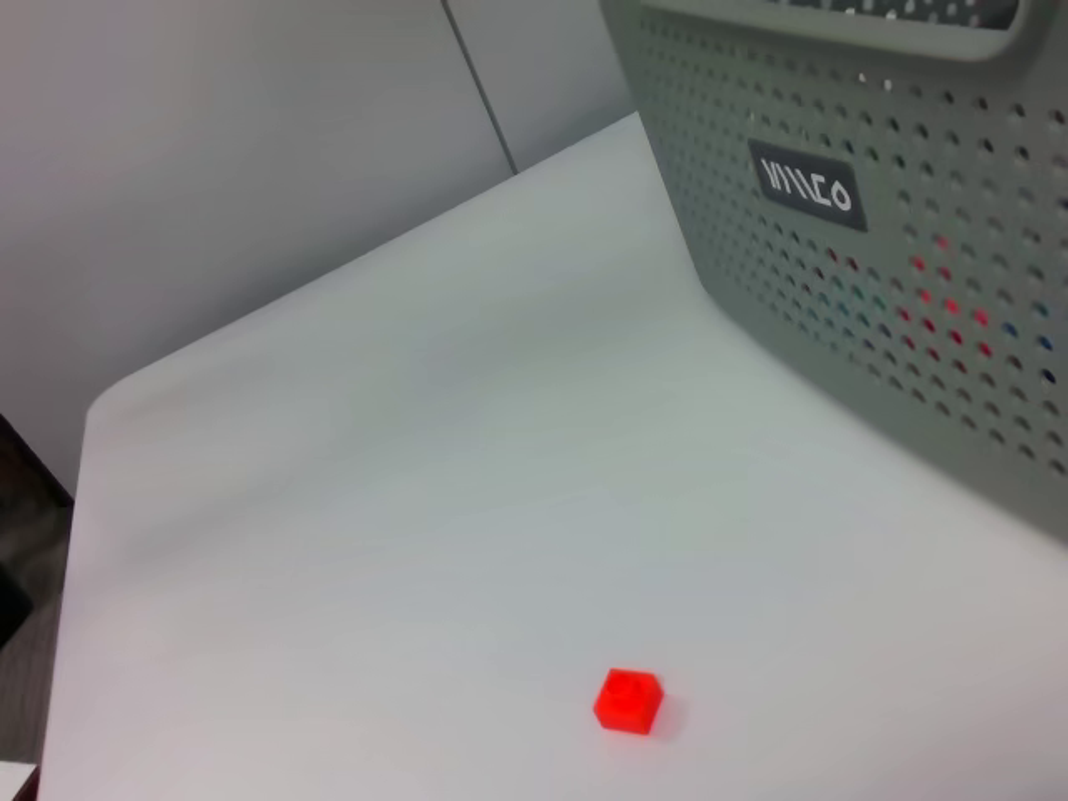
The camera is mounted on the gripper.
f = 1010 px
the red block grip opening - 2.0 cm
